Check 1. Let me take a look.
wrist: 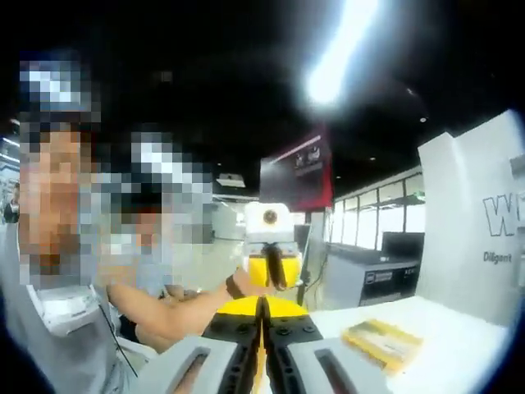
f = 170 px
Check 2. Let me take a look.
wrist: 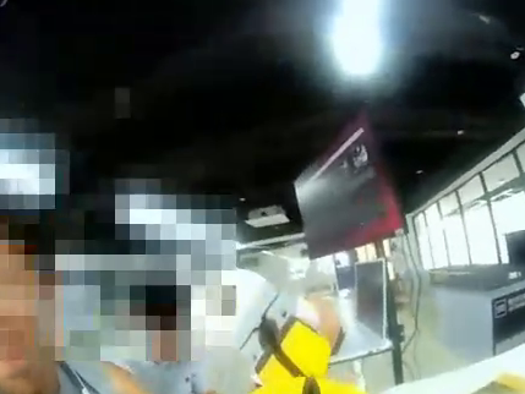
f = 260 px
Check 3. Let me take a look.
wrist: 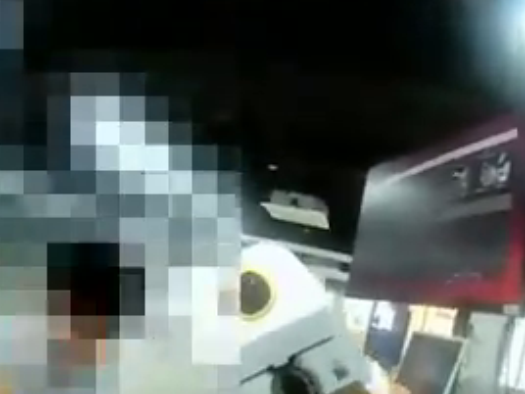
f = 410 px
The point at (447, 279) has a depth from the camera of 0.62m.
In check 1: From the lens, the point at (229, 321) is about 0.07m away.
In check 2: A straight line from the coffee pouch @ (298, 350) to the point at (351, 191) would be 0.63m long.
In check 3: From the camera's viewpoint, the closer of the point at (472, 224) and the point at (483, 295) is the point at (483, 295).
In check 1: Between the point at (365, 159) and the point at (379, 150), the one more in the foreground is the point at (379, 150).
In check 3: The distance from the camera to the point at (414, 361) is 0.77m.
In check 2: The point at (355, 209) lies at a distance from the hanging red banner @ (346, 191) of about 0.06m.
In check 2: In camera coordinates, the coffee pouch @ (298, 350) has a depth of 0.13m.
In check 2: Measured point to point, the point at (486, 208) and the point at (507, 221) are 0.51m apart.
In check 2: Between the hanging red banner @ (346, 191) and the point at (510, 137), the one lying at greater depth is the point at (510, 137).
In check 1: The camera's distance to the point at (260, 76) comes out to 1.45m.
